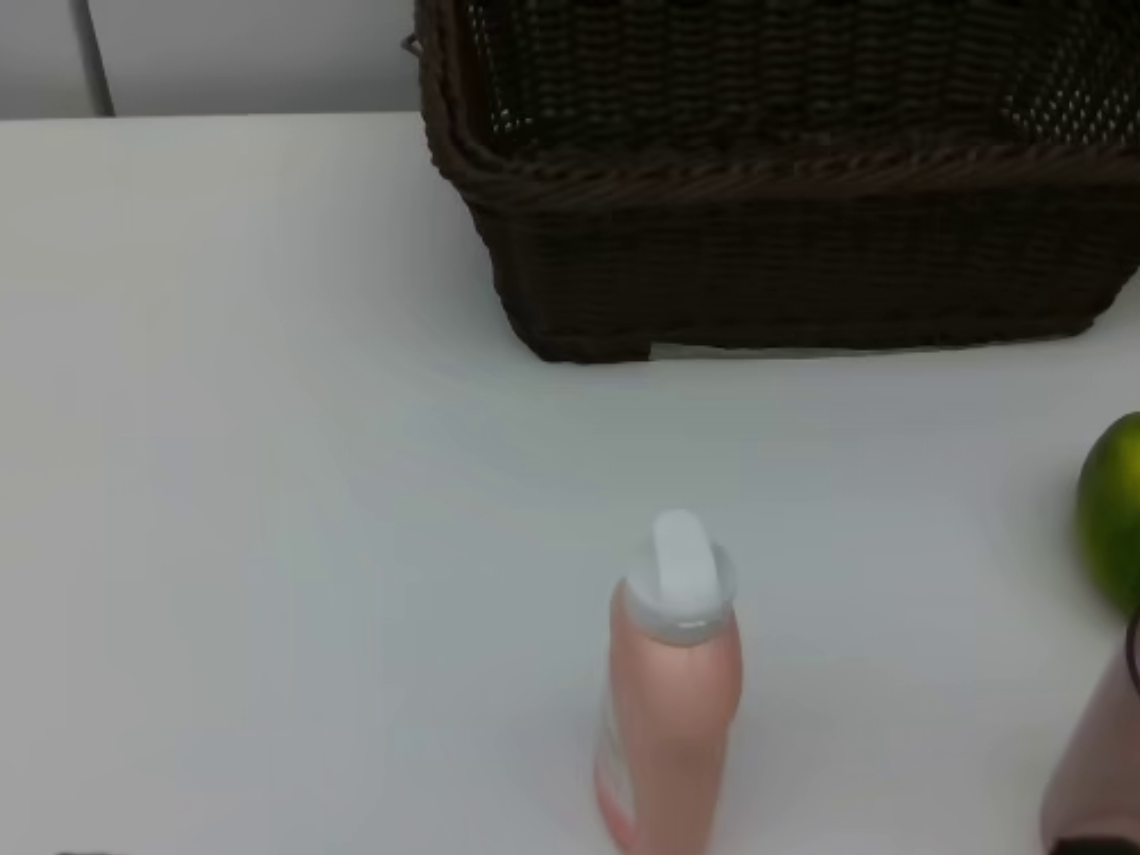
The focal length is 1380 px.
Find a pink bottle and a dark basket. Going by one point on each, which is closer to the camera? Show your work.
Pink bottle: at (672, 694), depth ≈ 34.0 cm
Dark basket: at (729, 171), depth ≈ 45.2 cm
Depths: 34.0 < 45.2
Answer: pink bottle
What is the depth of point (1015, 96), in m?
0.609
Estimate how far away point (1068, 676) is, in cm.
45.2
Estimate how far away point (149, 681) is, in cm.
44.0
